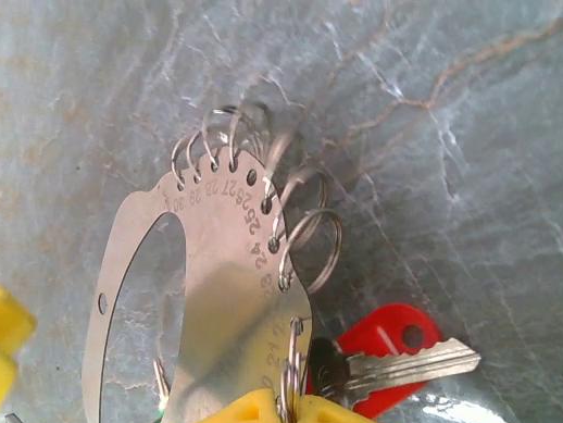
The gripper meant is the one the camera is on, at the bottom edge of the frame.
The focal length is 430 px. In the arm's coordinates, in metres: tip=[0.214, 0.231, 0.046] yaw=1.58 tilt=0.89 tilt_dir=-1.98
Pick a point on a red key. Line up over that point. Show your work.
Red key: at (377, 332)
Spot straight below the gripper: (377, 381)
Error right in the picture ≈ -0.002 m
Error up in the picture ≈ 0.012 m
Picture right, in the arm's axes = (cos(yaw), sin(yaw)) = (cos(1.58), sin(1.58)) = (-0.009, 1.000)
Picture up, in the arm's axes = (-sin(yaw), cos(yaw)) = (-1.000, -0.009)
Move = error right · picture right + error up · picture up = -0.002 · (-0.009, 1.000) + 0.012 · (-1.000, -0.009) = (-0.012, -0.002) m
Goal = tip + move = (0.214, 0.231) + (-0.012, -0.002) = (0.202, 0.229) m
Length of the move = √((-0.012)² + (-0.002)²) = 0.012 m
Lined up already (within 0.02 m)? 0.012 < 0.02, so yes
